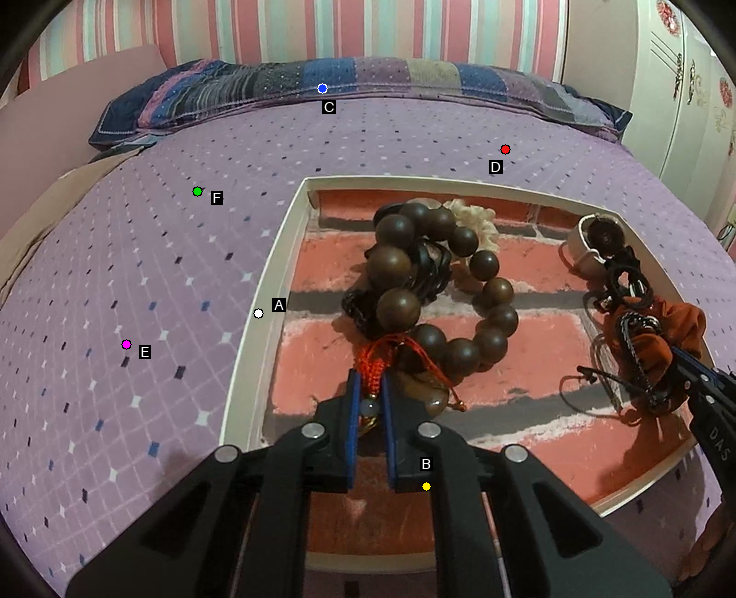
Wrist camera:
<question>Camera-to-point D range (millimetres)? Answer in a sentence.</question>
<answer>The estimated depth of point D from the camera is 379 millimeters.</answer>
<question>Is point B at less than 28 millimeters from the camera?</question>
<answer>no</answer>
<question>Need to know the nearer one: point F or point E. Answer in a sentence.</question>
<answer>Of the two, point F and point E, the one nearest the camera is point E.</answer>
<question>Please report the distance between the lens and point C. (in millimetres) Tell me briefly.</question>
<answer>The depth of point C is 660 millimeters.</answer>
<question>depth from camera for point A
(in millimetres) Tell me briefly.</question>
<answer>Point A is at a depth of 126 millimeters.</answer>
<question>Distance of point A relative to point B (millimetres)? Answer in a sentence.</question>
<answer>As the crow flies, point B to point A is 102 millimeters.</answer>
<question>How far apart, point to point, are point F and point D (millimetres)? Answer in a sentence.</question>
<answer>As the crow flies, point F to point D is 468 millimeters.</answer>
